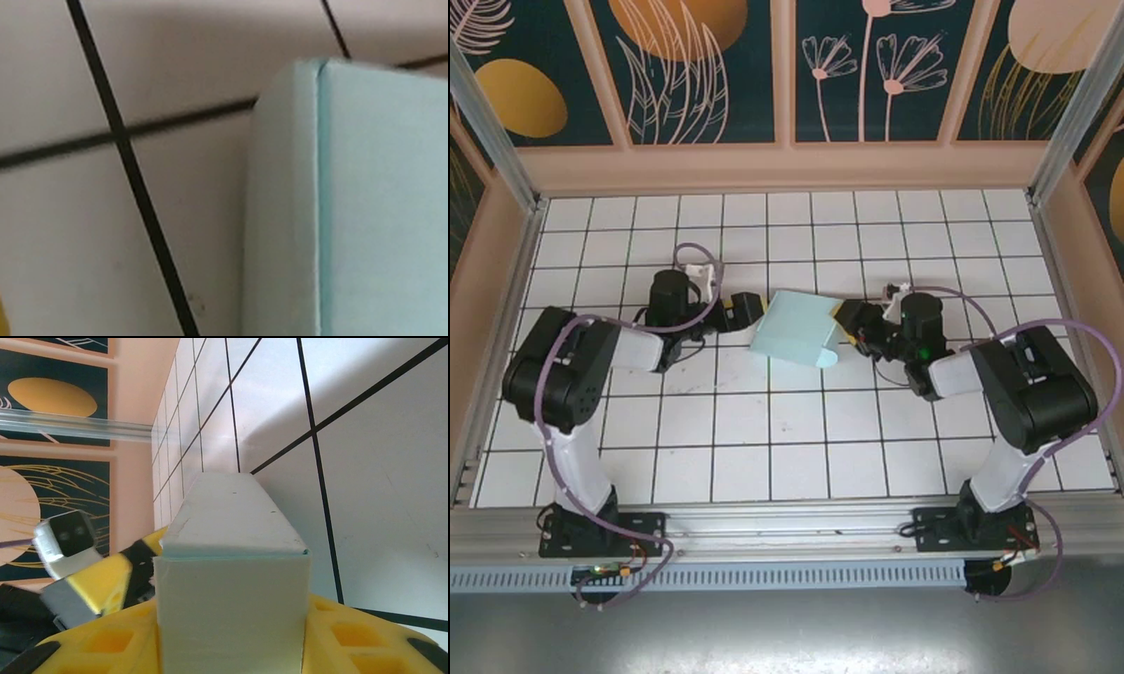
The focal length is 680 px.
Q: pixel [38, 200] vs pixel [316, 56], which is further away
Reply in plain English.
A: I'd go with pixel [316, 56].
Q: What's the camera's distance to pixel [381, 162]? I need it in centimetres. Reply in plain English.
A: Pixel [381, 162] sits about 15.2 centimeters away.
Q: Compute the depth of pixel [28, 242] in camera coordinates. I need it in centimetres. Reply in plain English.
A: Around 15.0 centimeters.
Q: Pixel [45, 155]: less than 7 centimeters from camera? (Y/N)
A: N
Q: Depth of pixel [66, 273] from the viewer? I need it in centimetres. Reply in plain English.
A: Its depth is about 15.3 centimeters.
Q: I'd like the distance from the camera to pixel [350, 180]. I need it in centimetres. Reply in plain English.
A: Estimated at 14.8 centimeters.
